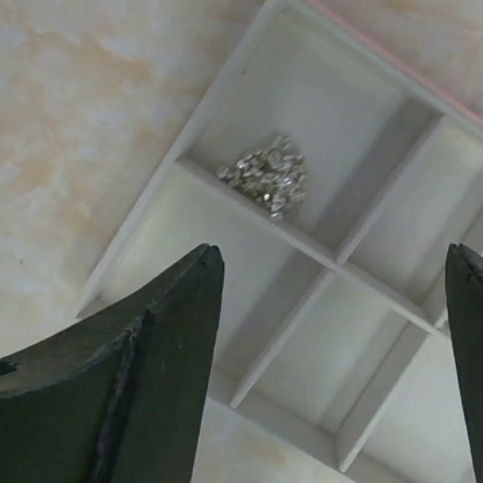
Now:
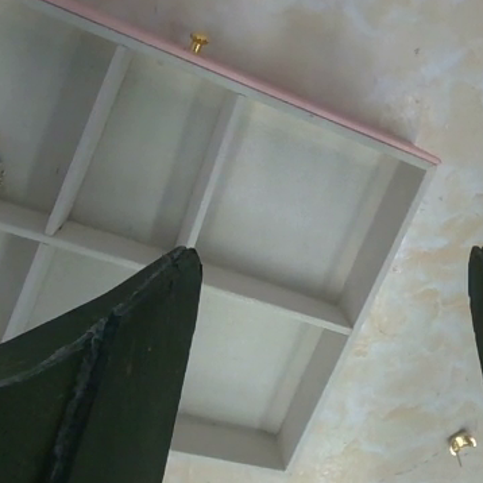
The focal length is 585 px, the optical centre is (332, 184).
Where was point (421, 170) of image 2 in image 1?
out of view
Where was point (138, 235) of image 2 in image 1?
[395, 284]
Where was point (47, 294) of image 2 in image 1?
[304, 318]
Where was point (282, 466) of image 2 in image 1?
out of view
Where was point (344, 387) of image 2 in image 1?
out of view
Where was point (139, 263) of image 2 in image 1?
[405, 309]
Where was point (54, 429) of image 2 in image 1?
on the gripper
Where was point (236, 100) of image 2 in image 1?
out of view
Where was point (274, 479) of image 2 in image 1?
out of view
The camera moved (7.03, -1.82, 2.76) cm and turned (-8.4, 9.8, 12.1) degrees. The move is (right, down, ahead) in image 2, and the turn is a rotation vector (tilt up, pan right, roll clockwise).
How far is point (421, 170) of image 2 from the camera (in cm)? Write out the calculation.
In image 1: out of view, so can't triangulate
Estimated depth ≈ 25.4 cm
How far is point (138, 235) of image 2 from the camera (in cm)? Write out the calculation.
In image 1: (395, 284)
Lens distortion: small
With the camera's turn undone = (395, 284) rotated by (8.4, -9.8, -12.1) degrees = (305, 193)
Disparity in x = 305 - 138 = 167 px
Pixels from centre = 305 - 332 = -27 px
Depth = (focal length * move right - pixels from centre * move ahead) / disparity = (585 * 7.03 - (-27) * 2.76) / 167 = (4112.55 - (-74.52)) / 167 = 4187.07 / 167 = 25.1 cm
